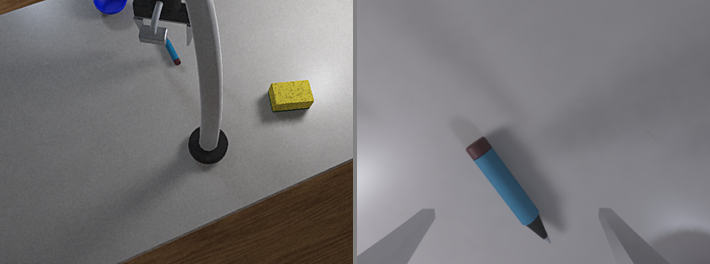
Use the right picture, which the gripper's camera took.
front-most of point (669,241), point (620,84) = Point (620,84).
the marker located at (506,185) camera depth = 16 cm.
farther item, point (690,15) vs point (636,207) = Point (636,207).
